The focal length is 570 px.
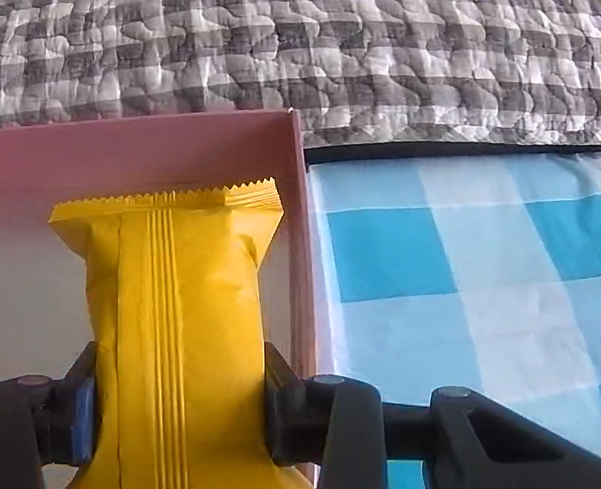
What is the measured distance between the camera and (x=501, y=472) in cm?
6.8

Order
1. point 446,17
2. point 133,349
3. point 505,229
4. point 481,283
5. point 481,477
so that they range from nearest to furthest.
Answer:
1. point 481,477
2. point 133,349
3. point 481,283
4. point 505,229
5. point 446,17

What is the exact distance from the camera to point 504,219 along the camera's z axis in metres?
0.291

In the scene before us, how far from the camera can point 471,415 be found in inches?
3.47

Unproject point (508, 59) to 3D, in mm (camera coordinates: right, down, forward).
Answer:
(127, -106, 313)

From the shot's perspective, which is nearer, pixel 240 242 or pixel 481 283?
pixel 240 242

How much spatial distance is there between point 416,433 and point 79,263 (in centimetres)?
21.8

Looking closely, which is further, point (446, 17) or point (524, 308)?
point (446, 17)

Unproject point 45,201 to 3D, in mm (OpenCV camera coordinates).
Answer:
(-140, -24, 295)

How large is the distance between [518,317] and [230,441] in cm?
18.6

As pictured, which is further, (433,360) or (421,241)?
(421,241)

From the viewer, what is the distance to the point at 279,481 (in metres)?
0.101

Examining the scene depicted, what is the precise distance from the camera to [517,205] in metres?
0.299

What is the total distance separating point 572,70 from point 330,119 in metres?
0.161

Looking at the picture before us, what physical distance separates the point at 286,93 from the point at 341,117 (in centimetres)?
3.2

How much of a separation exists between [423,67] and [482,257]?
110mm

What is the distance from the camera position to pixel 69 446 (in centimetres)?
8.7

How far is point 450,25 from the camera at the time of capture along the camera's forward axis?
1.023 ft

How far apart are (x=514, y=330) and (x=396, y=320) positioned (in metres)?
0.056

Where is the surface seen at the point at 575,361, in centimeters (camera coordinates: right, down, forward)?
(12.6, 5.2, 23.4)

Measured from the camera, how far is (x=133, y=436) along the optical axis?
3.98 inches

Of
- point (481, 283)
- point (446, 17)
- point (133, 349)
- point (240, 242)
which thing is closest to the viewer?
point (133, 349)

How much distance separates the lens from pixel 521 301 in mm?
257
